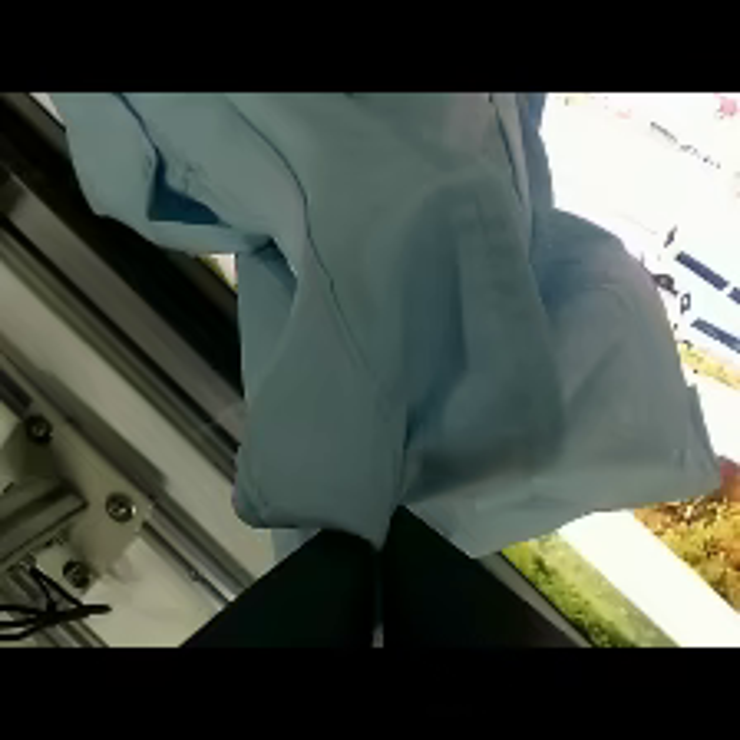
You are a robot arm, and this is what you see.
Pixel (150, 441) is at a depth of 460 mm.
The real-world distance between pixel (150, 441) and pixel (176, 622) is approximately 121 mm.
From where the picture was taken, pixel (176, 622) is about 485 mm away.
In camera coordinates, pixel (31, 464) has a depth of 462 mm.
Seen from the camera, pixel (166, 411) lies at a depth of 453 mm.
As the crow flies, pixel (156, 520) to pixel (166, 411) is 67 mm.
